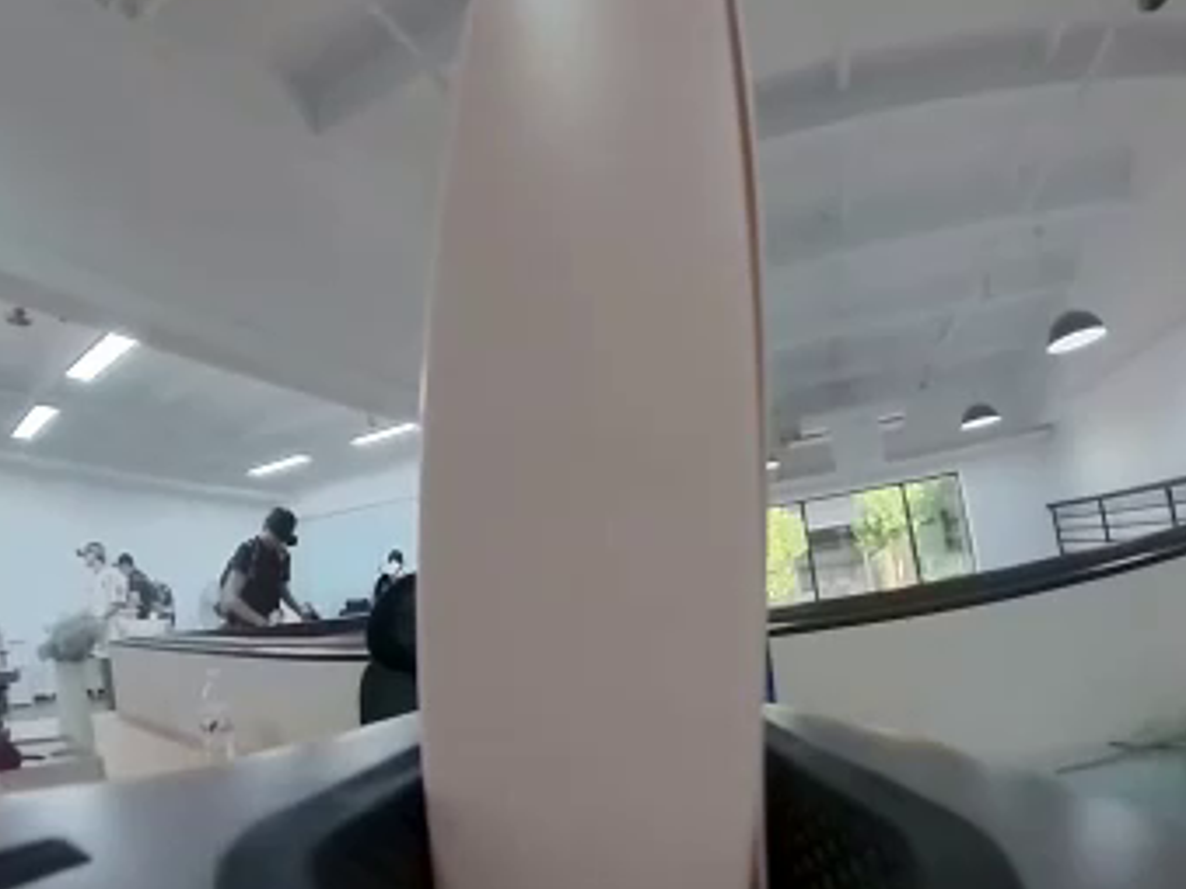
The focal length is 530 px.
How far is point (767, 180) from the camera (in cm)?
339.0
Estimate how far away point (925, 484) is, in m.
5.176
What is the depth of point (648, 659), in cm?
6.6
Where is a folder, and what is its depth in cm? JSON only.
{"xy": [596, 446], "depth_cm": 6.8}
